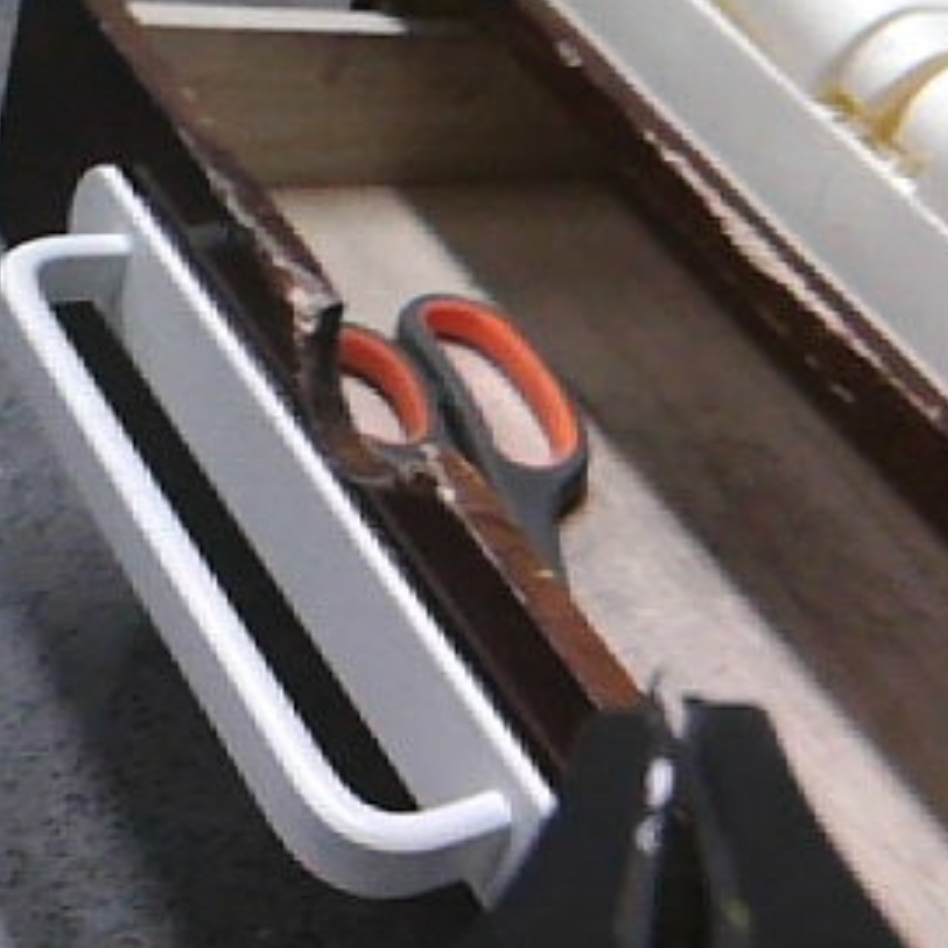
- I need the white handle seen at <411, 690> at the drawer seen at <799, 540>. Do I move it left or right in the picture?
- Right.
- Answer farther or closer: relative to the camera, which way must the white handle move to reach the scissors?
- Farther.
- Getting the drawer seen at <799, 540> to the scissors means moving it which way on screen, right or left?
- Left.
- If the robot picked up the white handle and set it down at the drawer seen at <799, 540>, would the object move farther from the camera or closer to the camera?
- Farther.
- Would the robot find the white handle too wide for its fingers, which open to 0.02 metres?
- Yep.
